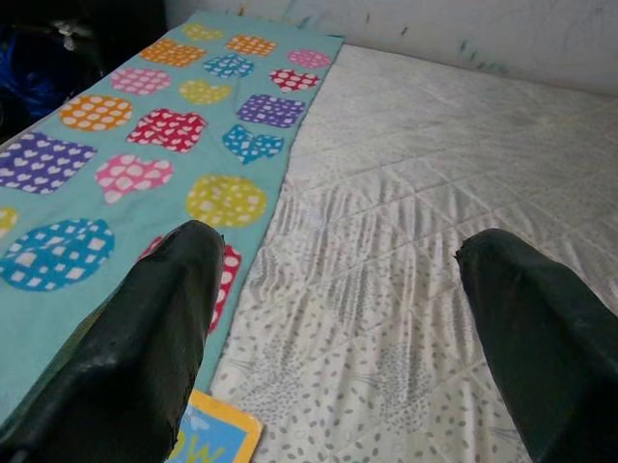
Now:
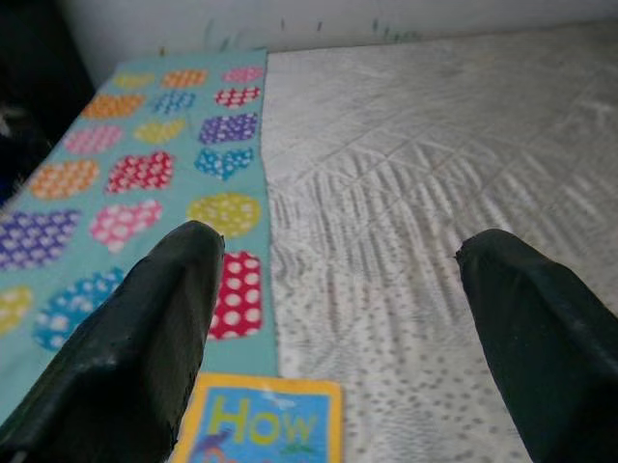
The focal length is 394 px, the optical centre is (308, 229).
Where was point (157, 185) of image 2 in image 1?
[178, 148]
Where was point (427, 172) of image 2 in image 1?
[451, 223]
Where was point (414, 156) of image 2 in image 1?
[445, 201]
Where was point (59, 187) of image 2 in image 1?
[88, 120]
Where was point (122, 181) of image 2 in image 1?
[147, 133]
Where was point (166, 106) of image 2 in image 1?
[221, 69]
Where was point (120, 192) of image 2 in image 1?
[141, 143]
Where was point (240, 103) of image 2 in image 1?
[294, 88]
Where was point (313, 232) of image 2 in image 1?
[307, 249]
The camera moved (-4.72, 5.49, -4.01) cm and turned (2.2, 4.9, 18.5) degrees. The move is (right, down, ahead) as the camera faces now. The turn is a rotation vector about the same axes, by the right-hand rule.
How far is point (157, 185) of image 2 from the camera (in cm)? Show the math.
In image 1: (178, 148)
Lens distortion: small
With the camera's turn undone = (178, 148) rotated by (-2.2, -4.9, -18.5) degrees = (123, 213)
Parallax in x = 123 - 157 = -34 px
Pixels from centre = 123 - 308 = -185 px
Depth = (focal length * move right - pixels from centre * move ahead) / parallax = (394 * (-4.72) - (-185) * (-4.01)) / (-34) = (-1859.68 - 741.85) / (-34) = -2601.53 / (-34) = 76.5 cm
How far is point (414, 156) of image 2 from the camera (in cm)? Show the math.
In image 1: (445, 201)
Lens distortion: small
With the camera's turn undone = (445, 201) rotated by (-2.2, -4.9, -18.5) degrees = (395, 181)
Parallax in y = 181 - 156 = 25 px
Pixels from centre = 181 - 229 = -48 px
Depth = (focal length * move down - pixels from centre * move ahead) / parallax = (394 * 5.49 - (-48) * (-4.01)) / 25 = (2163.06 - 192.48) / 25 = 1970.58 / 25 = 78.8 cm
